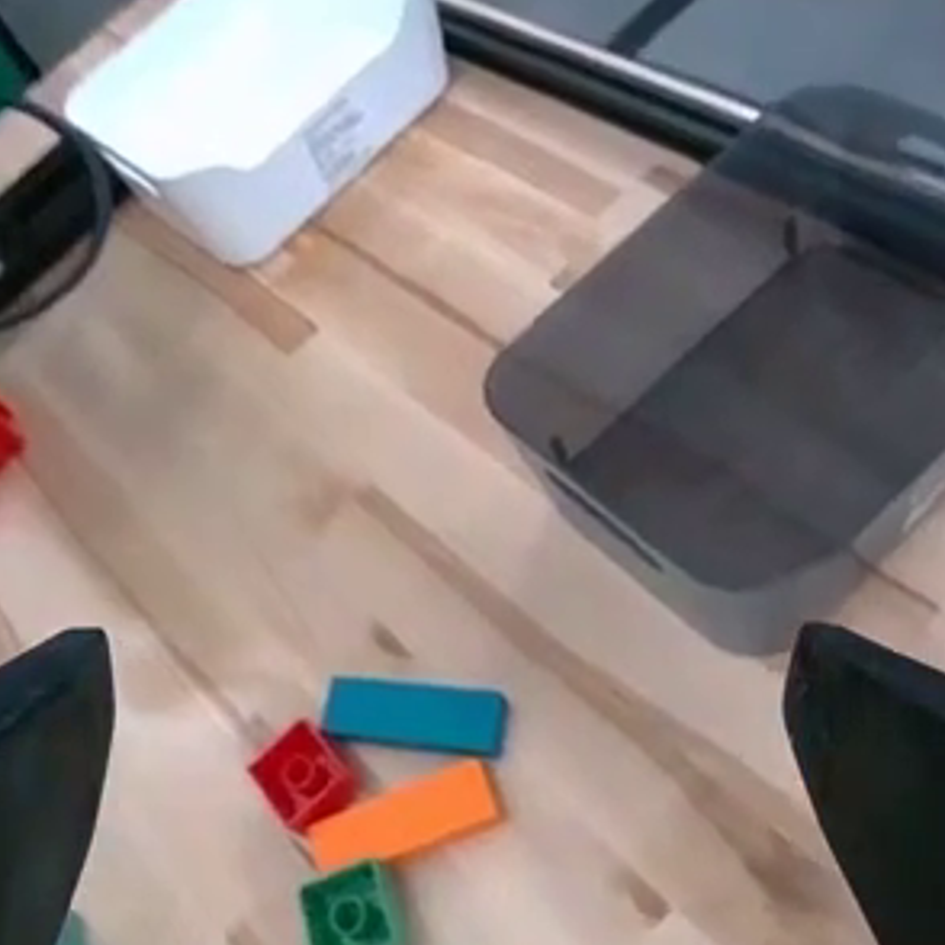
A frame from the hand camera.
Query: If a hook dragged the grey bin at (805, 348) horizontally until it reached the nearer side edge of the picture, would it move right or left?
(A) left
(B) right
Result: B
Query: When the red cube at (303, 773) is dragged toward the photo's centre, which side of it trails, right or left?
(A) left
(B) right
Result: A
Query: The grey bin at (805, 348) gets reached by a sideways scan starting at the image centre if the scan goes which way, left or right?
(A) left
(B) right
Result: B
